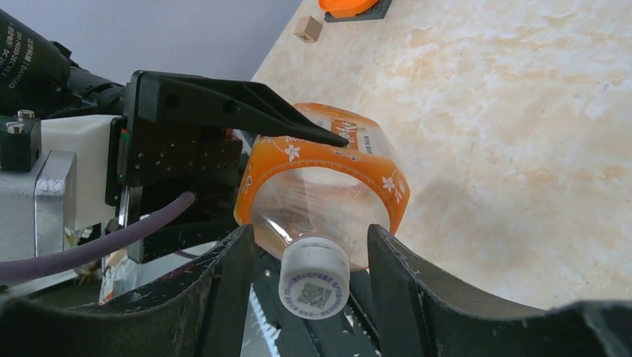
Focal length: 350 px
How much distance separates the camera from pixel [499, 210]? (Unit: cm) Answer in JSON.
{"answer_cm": 29.9}

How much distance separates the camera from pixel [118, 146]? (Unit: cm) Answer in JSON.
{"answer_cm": 17.8}

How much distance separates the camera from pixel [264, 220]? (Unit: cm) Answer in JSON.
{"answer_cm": 18.3}

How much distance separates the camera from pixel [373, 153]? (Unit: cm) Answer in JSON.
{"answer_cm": 20.3}

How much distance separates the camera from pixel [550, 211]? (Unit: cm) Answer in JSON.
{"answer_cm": 27.2}

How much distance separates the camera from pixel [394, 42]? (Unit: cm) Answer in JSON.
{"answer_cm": 45.4}

